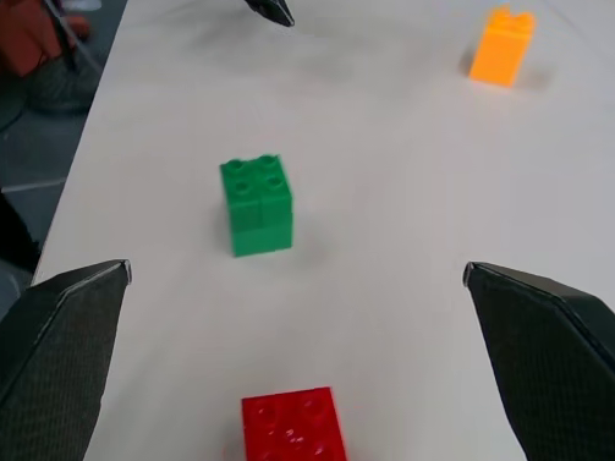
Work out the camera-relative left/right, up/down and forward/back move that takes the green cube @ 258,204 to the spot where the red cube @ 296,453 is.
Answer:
Right 1.3 centimeters; down 8.0 centimeters; back 7.6 centimeters.
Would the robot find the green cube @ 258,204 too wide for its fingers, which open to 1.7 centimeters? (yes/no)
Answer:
Yes.
